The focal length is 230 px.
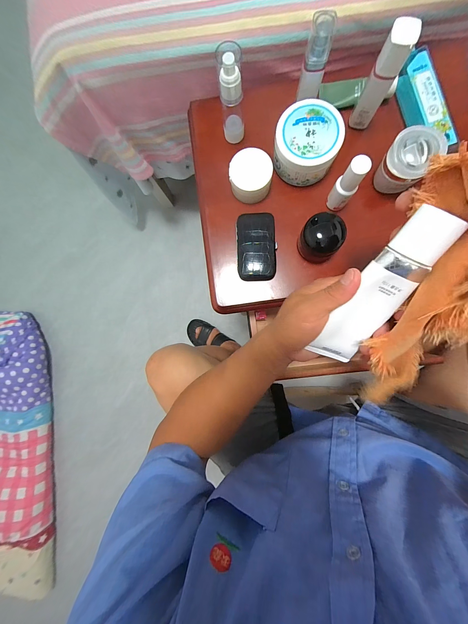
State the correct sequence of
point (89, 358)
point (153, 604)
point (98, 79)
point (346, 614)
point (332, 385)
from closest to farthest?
point (346, 614) → point (153, 604) → point (98, 79) → point (332, 385) → point (89, 358)

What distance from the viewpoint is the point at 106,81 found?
1.334 feet

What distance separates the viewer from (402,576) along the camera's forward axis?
0.569 feet

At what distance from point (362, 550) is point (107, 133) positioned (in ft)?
2.489

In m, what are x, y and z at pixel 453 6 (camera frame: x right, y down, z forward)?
(0.340, -0.473, 0.355)

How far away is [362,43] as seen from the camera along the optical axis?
390 mm

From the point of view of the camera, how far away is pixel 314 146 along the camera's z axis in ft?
1.073

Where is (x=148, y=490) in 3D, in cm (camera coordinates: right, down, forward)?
(-10.1, 20.9, 26.9)

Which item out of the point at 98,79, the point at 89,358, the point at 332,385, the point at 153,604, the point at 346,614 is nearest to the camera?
the point at 346,614

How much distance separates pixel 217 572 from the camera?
195 millimetres

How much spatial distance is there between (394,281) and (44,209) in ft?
4.373

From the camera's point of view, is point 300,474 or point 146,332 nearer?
point 300,474

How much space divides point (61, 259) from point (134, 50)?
31.48 inches

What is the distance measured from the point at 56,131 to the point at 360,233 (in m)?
0.643

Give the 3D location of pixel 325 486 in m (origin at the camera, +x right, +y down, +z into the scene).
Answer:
(0.106, 0.201, 0.264)

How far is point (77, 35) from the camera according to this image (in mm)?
359

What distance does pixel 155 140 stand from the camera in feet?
1.711

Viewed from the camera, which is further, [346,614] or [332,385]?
[332,385]

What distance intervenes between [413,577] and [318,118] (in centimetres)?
49.9

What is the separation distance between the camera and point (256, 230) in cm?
36.8

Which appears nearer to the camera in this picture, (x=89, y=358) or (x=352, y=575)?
(x=352, y=575)

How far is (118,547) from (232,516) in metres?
0.113

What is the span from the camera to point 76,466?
943 millimetres
